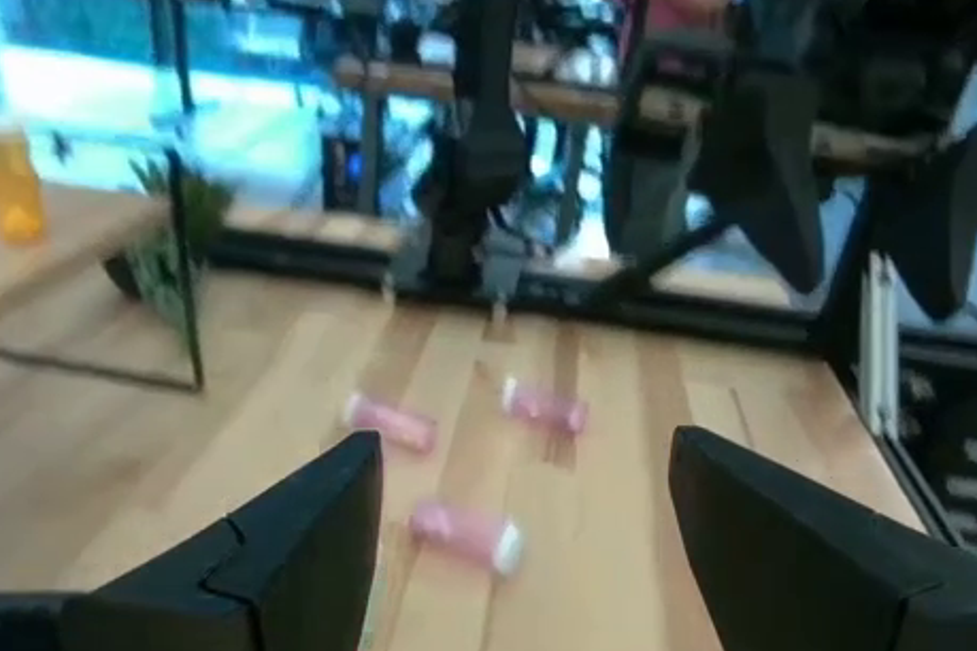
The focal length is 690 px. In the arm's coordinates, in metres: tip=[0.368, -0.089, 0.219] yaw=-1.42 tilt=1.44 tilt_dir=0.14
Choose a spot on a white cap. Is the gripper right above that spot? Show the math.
White cap: at (509, 543)
Going straight down, the gripper lands: below the image
Error right in the image ≈ 0.040 m
Error up in the image ≈ 0.195 m
Image right, in the arm's axes = (cos(yaw), sin(yaw)) = (cos(-1.42), sin(-1.42)) = (0.150, -0.989)
Image up, in the arm's axes = (-sin(yaw), cos(yaw)) = (0.989, 0.150)
Move = error right × image right + error up × image up = 0.040 × (0.150, -0.989) + 0.195 × (0.989, 0.150) = (0.199, -0.010) m
Goal = tip + move = (0.368, -0.089) + (0.199, -0.010) = (0.567, -0.099) m
Length of the move = √(0.199² + (-0.010)²) = 0.199 m
Lined up (within 0.02 m)? 0.199 ≥ 0.02, so no
